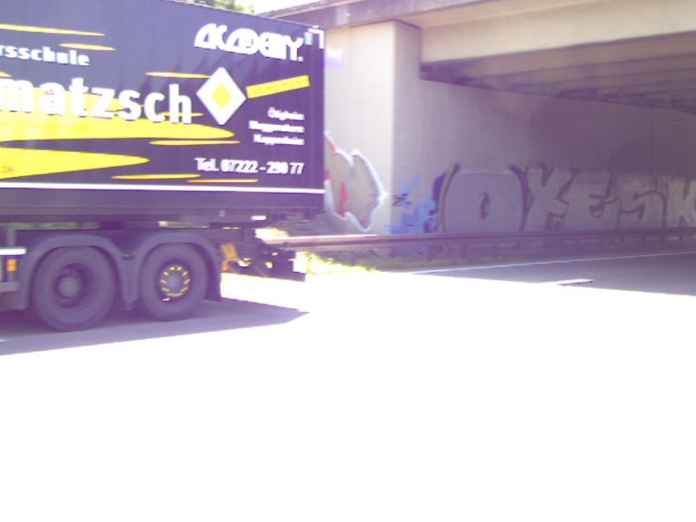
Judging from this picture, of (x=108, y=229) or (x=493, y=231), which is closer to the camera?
(x=108, y=229)

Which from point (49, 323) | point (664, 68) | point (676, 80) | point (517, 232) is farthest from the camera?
point (676, 80)

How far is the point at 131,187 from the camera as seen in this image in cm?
991

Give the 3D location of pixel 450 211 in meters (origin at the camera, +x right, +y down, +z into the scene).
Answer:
(2.89, -1.41, 23.94)

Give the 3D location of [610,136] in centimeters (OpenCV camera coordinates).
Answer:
(920, -423, 2948)

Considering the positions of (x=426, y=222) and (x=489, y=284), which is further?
(x=426, y=222)

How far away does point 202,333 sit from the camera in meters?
9.41

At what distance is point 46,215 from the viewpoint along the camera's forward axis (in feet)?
31.4

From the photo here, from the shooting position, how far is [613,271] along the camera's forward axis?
18154 millimetres

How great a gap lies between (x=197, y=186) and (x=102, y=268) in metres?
1.54

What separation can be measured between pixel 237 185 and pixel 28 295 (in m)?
2.95

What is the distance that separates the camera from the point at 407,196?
22758 mm

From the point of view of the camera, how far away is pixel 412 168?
74.8 ft

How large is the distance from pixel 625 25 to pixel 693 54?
18.4 ft

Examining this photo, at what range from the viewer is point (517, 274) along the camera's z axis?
17248mm

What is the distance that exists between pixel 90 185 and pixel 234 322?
92.6 inches

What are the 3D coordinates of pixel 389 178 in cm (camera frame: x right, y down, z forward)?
(108, -216, 2241)

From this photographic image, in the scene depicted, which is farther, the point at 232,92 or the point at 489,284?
the point at 489,284

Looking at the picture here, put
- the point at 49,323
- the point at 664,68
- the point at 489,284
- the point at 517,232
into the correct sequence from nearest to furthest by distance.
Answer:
the point at 49,323
the point at 489,284
the point at 517,232
the point at 664,68

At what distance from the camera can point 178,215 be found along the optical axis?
11.0 m

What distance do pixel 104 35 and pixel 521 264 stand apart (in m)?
12.9

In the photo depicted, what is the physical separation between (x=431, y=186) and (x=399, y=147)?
164 cm

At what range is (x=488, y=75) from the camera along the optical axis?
87.7ft
